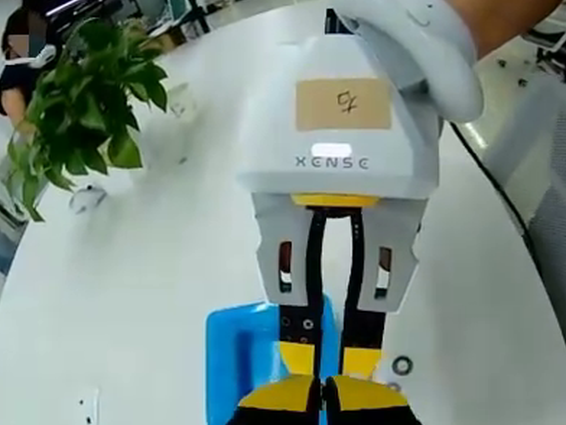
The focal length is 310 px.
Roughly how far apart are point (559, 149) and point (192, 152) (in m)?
0.604

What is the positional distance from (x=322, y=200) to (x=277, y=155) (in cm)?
2.0

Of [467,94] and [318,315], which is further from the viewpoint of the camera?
[318,315]

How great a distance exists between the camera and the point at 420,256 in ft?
0.987

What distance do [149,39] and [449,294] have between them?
62.9 centimetres

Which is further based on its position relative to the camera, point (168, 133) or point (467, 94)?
point (168, 133)

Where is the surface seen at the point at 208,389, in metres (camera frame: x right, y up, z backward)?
(-0.070, -0.152, -0.230)

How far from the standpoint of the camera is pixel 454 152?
377 millimetres

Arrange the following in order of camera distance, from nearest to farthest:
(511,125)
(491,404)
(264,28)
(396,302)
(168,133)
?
1. (396,302)
2. (491,404)
3. (511,125)
4. (168,133)
5. (264,28)

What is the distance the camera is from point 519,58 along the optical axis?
1.706 meters

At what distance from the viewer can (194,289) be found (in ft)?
1.218

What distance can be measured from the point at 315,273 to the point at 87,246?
558 mm

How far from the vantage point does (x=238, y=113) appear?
24.44 inches

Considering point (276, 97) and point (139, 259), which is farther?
point (139, 259)

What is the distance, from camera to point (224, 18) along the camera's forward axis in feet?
13.897

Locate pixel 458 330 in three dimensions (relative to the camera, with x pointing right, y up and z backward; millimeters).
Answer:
(164, -110, -239)

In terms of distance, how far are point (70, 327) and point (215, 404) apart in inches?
14.27

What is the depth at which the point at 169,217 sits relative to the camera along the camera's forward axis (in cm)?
47.9

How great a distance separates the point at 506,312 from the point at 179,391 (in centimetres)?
36.0

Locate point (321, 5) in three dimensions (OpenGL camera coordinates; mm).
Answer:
(139, 948, -1150)

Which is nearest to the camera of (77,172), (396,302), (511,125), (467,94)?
(467,94)

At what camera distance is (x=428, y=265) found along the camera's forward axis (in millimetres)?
292

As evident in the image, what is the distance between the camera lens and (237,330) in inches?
11.81
